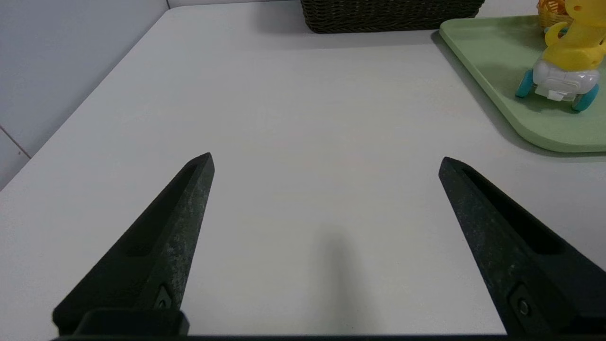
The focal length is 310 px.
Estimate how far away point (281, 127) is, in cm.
28.7
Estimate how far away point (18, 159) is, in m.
0.27
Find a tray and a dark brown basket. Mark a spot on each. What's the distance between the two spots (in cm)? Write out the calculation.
Tray: pixel (497, 45), depth ≈ 37.9 cm
Dark brown basket: pixel (333, 15), depth ≈ 40.8 cm
Difference in the image plane ≈ 21.0 cm
Depth difference = 40.8 - 37.9 = 2.9 cm
Total distance = √(difference in the image plane² + depth difference²) = √(21.0² + 2.9²) = 21.2 cm
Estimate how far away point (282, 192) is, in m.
0.23
